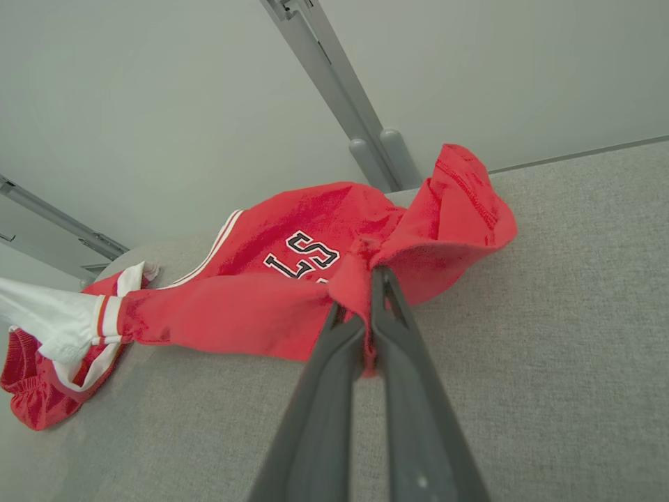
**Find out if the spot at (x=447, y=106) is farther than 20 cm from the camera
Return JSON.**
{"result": true}

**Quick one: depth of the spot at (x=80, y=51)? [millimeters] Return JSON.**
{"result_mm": 623}

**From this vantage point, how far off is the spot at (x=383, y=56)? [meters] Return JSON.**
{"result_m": 0.516}

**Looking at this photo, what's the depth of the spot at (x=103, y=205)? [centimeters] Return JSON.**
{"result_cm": 105.9}

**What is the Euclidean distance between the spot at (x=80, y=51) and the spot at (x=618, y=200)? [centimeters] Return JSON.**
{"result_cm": 83.1}

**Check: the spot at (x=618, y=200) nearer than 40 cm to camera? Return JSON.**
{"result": true}

